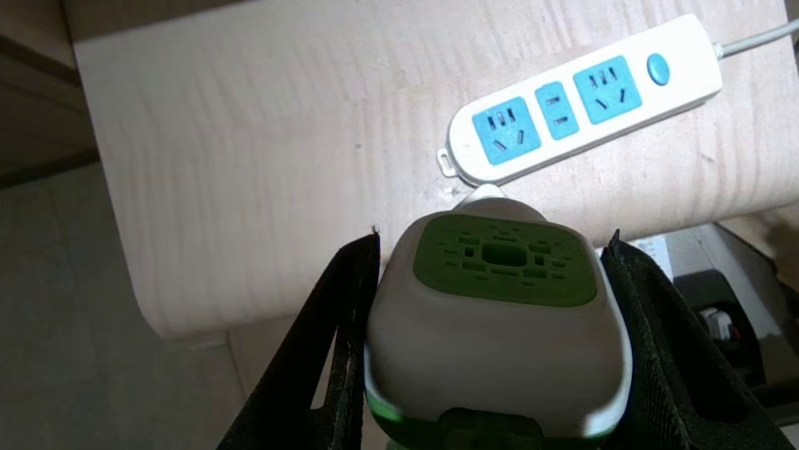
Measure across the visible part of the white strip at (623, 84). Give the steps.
True span ≈ 5.2 cm
Endpoints: (608, 46), (640, 126)
Span in the image = √((640 - 608)² + (126 - 46)²) = 86 px
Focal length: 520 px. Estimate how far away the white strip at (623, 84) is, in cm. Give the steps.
Distance = focal length × true span / span in the image = 520 × 5.2 / 86 = 31.4 cm
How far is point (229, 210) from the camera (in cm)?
35.7
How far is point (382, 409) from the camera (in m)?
0.087
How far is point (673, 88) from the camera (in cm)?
31.4
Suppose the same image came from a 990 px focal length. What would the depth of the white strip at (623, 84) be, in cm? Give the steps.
Distance = focal length × true span / span in the image = 990 × 5.2 / 86 = 59.9 cm
